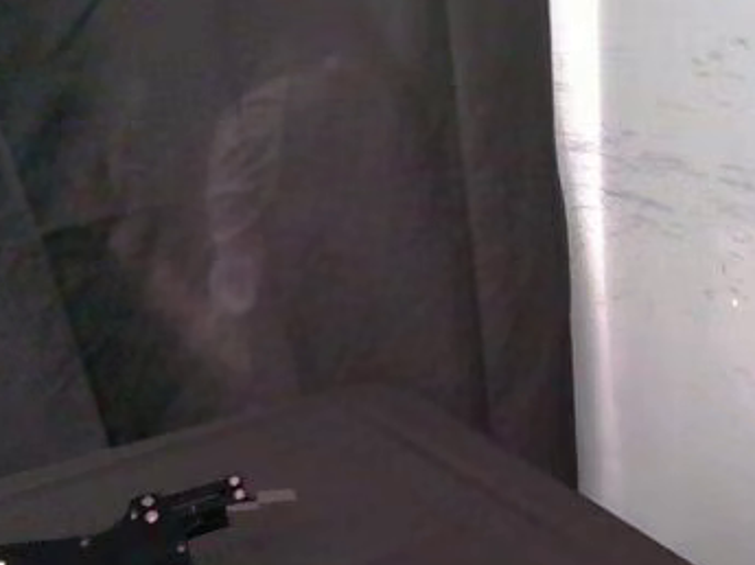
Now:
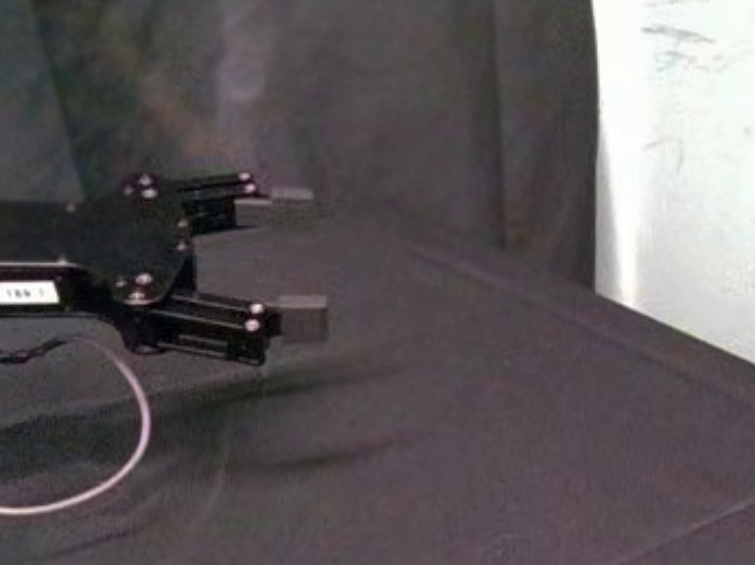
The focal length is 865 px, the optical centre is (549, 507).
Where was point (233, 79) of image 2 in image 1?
[228, 290]
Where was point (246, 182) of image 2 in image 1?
[235, 488]
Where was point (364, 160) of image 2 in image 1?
[351, 339]
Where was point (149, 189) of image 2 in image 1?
[151, 511]
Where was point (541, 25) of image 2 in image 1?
[512, 205]
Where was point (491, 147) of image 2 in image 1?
[470, 316]
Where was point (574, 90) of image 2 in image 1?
[546, 257]
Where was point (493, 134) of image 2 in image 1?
[471, 304]
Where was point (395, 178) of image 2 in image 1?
[380, 351]
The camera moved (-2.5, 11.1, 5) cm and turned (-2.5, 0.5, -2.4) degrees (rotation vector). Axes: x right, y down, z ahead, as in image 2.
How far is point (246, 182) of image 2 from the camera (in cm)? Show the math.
Match in image 1: (235, 488)
Lens distortion: small
Corrected for the turn = (235, 488) rotated by (2.5, -0.5, 2.4) degrees = (228, 437)
Shift in y = 437 - 182 = 255 px
Pixels from centre = 437 - 507 = -70 px
Depth = (focal length * move down - pixels from centre * move ahead) / shift = (865 * 11.1 - (-70) * 5) / 255 = (9601.5 - (-350)) / 255 = 9951.5 / 255 = 39.0 cm
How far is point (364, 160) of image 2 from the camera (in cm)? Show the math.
Match in image 1: (351, 339)
Lens distortion: small
Corrected for the turn = (351, 339) rotated by (2.5, -0.5, 2.4) degrees = (349, 291)
Shift in y = 291 - 160 = 131 px
Pixels from centre = 291 - 507 = -216 px
Depth = (focal length * move down - pixels from centre * move ahead) / shift = (865 * 11.1 - (-216) * 5) / 131 = (9601.5 - (-1080)) / 131 = 10681.5 / 131 = 81.5 cm
